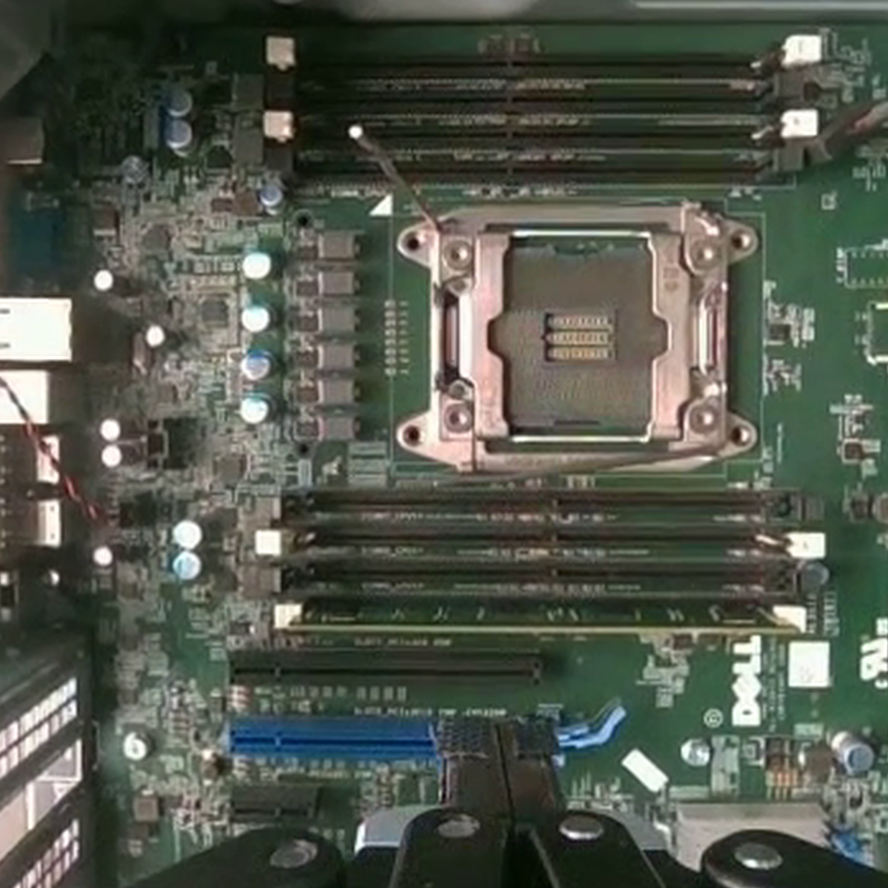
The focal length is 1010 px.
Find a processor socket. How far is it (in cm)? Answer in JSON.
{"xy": [580, 325], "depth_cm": 29.1}
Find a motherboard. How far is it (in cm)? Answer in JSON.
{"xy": [514, 389], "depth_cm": 29.2}
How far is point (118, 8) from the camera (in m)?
0.284
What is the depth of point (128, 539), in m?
0.298
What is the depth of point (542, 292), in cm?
29.2
